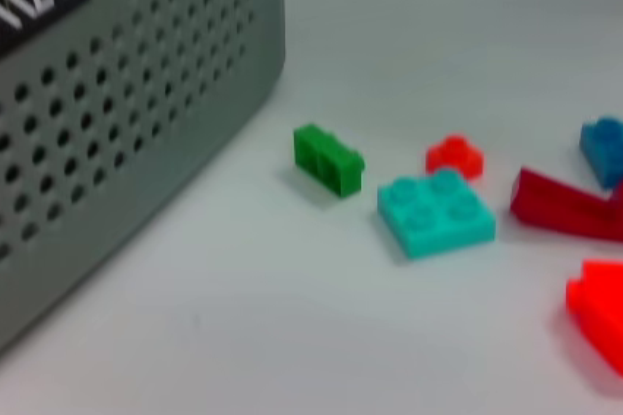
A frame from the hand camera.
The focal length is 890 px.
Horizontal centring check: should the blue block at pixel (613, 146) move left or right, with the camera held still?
Left
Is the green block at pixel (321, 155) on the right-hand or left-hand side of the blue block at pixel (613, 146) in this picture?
Left
